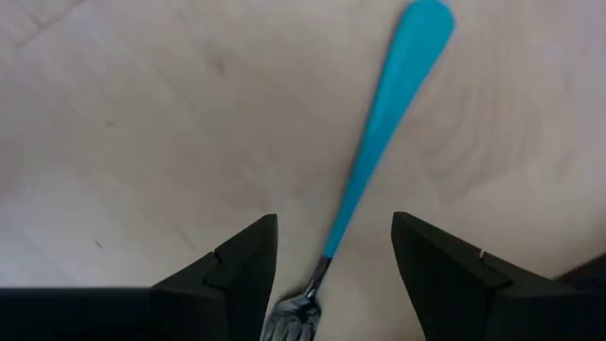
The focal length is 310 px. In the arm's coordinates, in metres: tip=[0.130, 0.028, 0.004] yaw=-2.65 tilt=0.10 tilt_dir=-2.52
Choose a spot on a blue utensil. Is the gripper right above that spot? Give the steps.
Blue utensil: at (426, 26)
Going straight down, the gripper lands at: (326, 204)
Offset right in the picture ≈ 0.034 m
Offset up in the picture ≈ 0.066 m
Picture right, in the arm's axes = (cos(yaw), sin(yaw)) = (cos(-2.65), sin(-2.65)) = (-0.882, -0.472)
Picture up, in the arm's axes = (-sin(yaw), cos(yaw)) = (0.472, -0.882)
Move = offset right · picture right + offset up · picture up = 0.034 · (-0.882, -0.472) + 0.066 · (0.472, -0.882) = (0.001, -0.074) m
New position = tip + move = (0.130, 0.028) + (0.001, -0.074) = (0.131, -0.046) m
Distance to move = √(0.001² + (-0.074)²) = 0.074 m
Lined up (within 0.02 m)? 0.074 ≥ 0.02, so no
